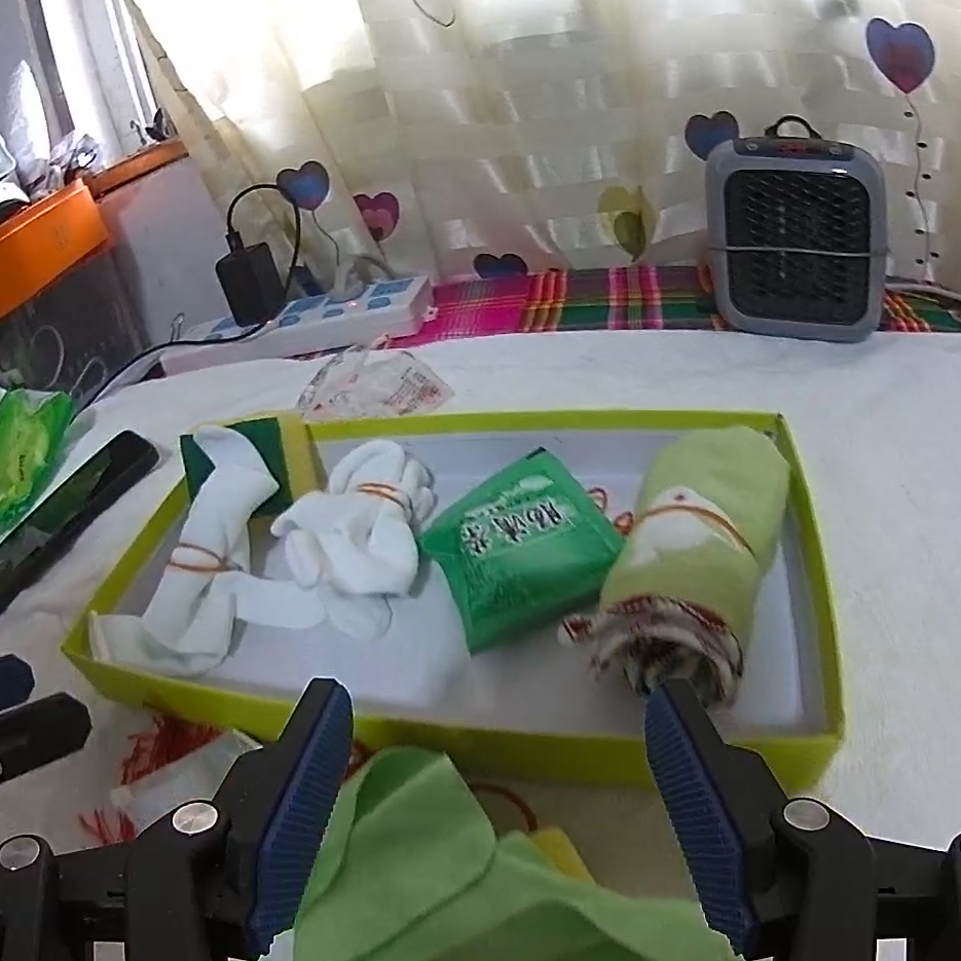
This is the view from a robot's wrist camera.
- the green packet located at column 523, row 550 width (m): 0.062
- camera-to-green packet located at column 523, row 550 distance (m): 0.216
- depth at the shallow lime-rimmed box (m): 0.193
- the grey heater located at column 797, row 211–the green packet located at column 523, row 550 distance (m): 0.270
